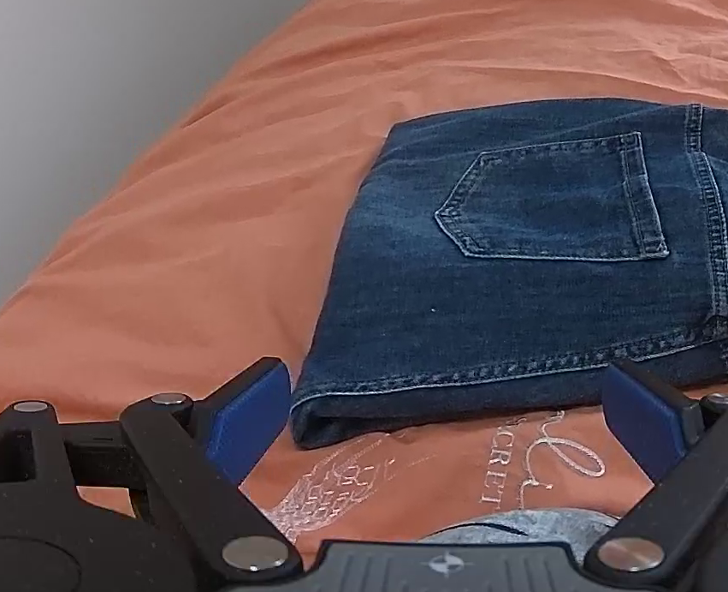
The camera sees the blue denim pants seen at (563, 260) at a depth of 352 millimeters.
The camera sees point (448, 196) at a depth of 416 millimeters.
The camera sees point (10, 278) at a depth of 947 millimeters.
The camera sees point (460, 138) at a depth of 455 millimeters.
